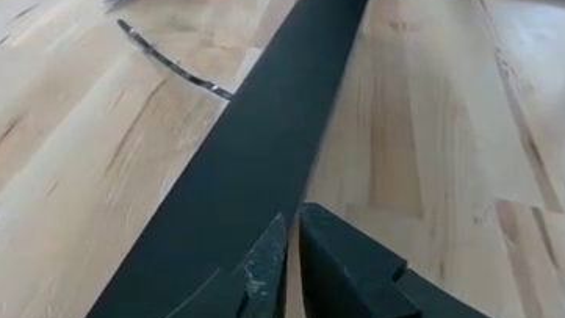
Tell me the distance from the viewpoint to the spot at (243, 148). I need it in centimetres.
24.0 centimetres
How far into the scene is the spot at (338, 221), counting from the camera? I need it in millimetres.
94 millimetres
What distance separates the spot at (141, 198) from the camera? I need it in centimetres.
26.5 centimetres
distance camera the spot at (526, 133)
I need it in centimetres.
37.9 centimetres
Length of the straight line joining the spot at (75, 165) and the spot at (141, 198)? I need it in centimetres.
4.5 centimetres
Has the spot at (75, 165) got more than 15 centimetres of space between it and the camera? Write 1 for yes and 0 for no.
1
